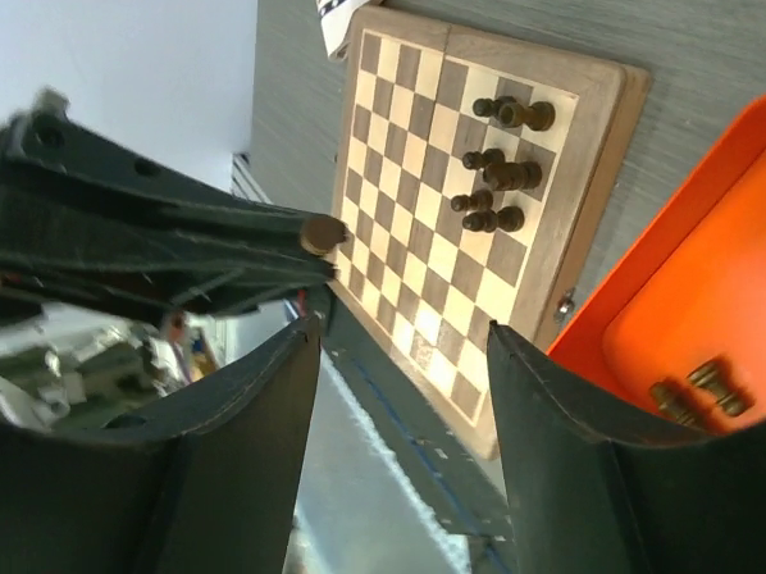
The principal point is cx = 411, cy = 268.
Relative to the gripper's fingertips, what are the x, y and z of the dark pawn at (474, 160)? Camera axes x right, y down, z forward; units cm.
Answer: 4.2, -8.5, 16.1
